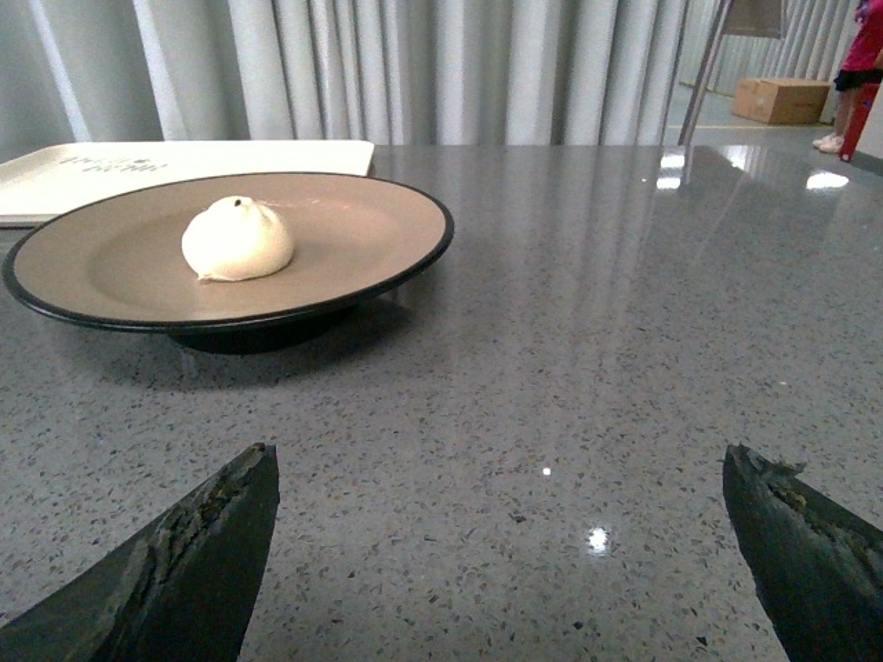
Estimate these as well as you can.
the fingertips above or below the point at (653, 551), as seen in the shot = above
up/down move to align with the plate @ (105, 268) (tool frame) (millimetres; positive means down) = 46
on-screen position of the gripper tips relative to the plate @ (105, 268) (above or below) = below
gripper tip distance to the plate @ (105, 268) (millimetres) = 281
